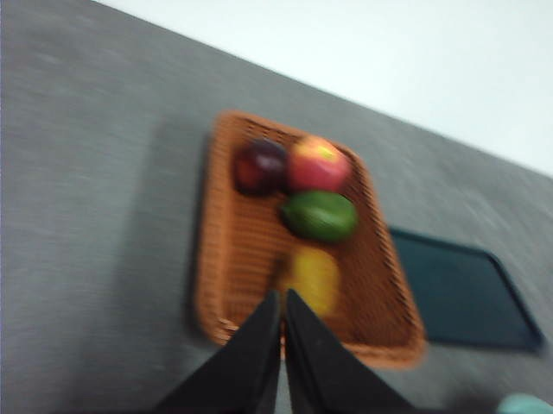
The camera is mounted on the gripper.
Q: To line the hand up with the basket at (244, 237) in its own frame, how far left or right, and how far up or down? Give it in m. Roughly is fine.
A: In the tool frame, pointing the fingers straight at the basket at (244, 237) calls for a shift of 0.04 meters to the left and 0.10 meters down.
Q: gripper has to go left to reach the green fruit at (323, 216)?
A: nope
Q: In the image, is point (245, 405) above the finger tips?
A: Nope.
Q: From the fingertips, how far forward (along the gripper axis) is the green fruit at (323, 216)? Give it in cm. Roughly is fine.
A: That'd be 26 centimeters.
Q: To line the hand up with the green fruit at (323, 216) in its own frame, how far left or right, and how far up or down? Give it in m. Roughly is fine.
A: Go 0.04 meters to the right and 0.08 meters down.
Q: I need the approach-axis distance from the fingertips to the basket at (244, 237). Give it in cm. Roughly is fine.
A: The basket at (244, 237): 25 centimeters.
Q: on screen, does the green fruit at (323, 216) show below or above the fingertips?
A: The green fruit at (323, 216) appears above the fingertips in the image.
